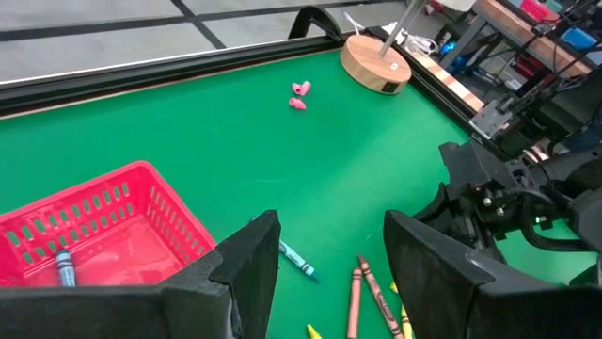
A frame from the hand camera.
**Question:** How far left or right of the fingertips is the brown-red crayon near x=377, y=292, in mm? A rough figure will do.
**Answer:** 65 right

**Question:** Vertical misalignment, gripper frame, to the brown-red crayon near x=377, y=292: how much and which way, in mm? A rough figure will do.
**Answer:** 165 down

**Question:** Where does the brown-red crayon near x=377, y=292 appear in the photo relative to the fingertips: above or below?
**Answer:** below

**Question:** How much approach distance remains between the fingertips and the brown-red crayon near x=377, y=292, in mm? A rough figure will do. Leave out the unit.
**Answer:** 153

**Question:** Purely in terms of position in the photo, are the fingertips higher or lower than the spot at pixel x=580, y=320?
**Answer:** higher

